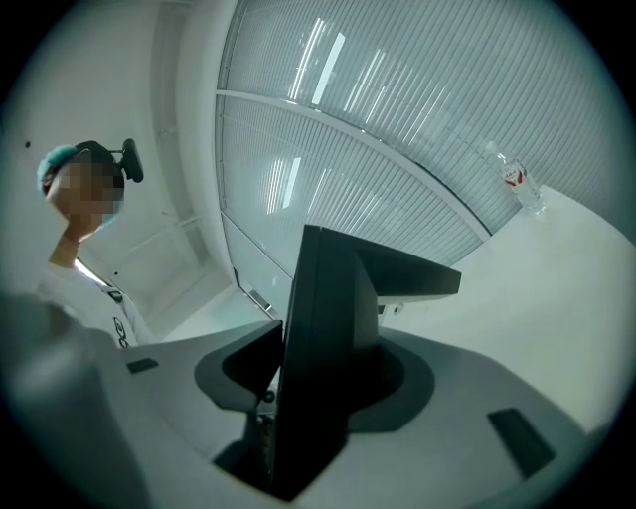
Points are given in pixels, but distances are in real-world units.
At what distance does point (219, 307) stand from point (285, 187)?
2826 millimetres

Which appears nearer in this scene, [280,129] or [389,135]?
[389,135]

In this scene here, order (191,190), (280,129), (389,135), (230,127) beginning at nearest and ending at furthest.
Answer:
(389,135)
(280,129)
(230,127)
(191,190)

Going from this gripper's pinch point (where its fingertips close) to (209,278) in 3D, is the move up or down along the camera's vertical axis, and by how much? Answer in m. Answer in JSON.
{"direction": "down", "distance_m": 0.527}

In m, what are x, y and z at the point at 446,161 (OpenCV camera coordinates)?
(0.405, -0.285, 0.348)

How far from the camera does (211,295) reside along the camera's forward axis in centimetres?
256.1

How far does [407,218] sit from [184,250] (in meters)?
3.325

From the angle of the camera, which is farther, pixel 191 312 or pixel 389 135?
pixel 191 312

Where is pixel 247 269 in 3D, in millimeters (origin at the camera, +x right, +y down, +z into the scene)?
(-905, 239, 1808)

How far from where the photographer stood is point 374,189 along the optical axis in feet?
1.782

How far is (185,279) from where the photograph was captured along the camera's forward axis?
249.2 centimetres

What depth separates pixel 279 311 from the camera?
1.969m

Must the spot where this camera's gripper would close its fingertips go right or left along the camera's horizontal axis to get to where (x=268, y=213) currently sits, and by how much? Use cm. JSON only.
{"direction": "left", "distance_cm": 33.1}

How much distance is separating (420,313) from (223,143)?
5.116 ft

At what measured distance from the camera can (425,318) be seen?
41.9 centimetres

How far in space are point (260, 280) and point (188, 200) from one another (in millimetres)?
1930

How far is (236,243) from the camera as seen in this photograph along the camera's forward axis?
1.597 m

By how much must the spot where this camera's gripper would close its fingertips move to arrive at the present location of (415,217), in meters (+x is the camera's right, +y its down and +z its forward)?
(0.375, -0.182, 0.399)

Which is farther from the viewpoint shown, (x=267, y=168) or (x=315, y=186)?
(x=267, y=168)

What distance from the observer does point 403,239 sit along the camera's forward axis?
57.7 centimetres

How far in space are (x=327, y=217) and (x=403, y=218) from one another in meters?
0.354

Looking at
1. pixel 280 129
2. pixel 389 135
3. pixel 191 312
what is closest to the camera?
pixel 389 135

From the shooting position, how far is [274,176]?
777mm

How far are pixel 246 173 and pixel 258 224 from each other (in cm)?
38.5

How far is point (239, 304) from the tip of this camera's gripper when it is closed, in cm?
314.0

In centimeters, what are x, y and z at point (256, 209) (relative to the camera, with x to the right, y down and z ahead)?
(-45.1, -30.6, 102.9)

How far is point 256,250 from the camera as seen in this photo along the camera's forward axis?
1.351m
